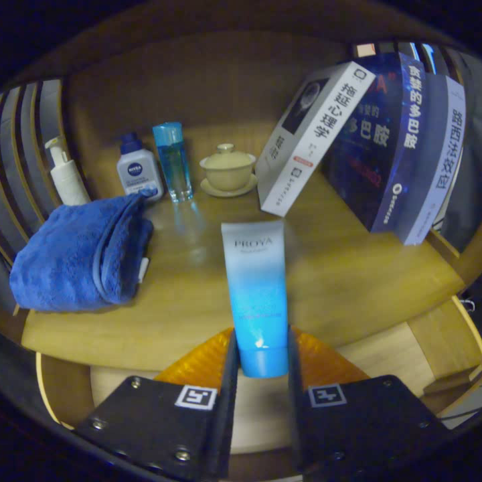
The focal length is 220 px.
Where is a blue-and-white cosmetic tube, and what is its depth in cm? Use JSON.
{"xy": [252, 238], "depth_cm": 12.3}
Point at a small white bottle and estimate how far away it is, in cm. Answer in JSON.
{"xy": [136, 165], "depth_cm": 26.2}
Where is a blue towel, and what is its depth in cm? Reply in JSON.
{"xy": [79, 285], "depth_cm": 13.7}
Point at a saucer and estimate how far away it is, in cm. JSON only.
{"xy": [207, 188], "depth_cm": 30.9}
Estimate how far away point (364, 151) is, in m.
0.229
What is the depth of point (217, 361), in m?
0.098
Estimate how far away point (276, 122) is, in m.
0.323
